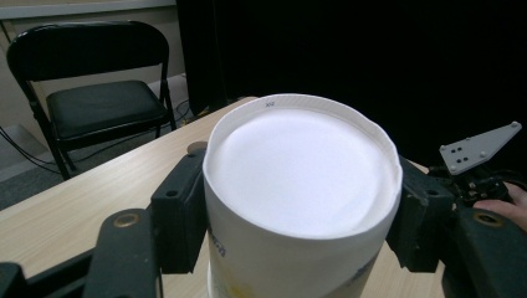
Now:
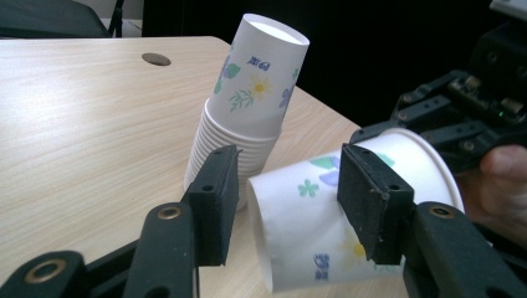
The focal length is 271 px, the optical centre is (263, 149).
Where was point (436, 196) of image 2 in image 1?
out of view
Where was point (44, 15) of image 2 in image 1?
[109, 104]
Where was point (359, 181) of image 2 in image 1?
on the gripper
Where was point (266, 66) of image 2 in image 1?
hidden
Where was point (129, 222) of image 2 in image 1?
out of view
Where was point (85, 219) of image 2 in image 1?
out of view
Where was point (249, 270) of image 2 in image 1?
out of view
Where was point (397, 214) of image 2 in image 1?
on the gripper
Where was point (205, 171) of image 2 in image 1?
on the gripper
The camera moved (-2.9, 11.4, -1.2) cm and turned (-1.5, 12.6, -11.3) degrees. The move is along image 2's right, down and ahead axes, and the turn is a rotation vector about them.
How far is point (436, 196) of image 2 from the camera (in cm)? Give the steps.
Same point in image 1: out of view, so can't triangulate
Depth by eye ≈ 11.2 cm
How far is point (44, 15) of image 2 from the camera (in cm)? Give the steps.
Same point in image 1: (109, 104)
Lens distortion: small
With the camera's turn undone = (109, 104) rotated by (1.5, -12.6, 11.3) degrees = (32, 47)
Disparity in y = 47 - 15 = 32 px
Pixels from centre = 47 - 149 = -102 px
Depth = (focal length * move down - pixels from centre * move ahead) / disparity = (271 * 11.4 - (-102) * (-1.2)) / 32 = (3089.4 - 122.4) / 32 = 2967 / 32 = 92.7 cm
